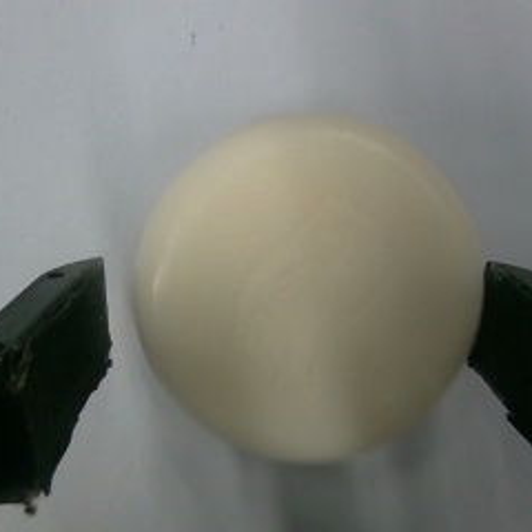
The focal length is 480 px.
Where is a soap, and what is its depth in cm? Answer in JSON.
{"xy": [309, 269], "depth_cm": 8.2}
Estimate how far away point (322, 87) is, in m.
0.12
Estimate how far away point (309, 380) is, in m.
0.08
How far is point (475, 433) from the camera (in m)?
0.12
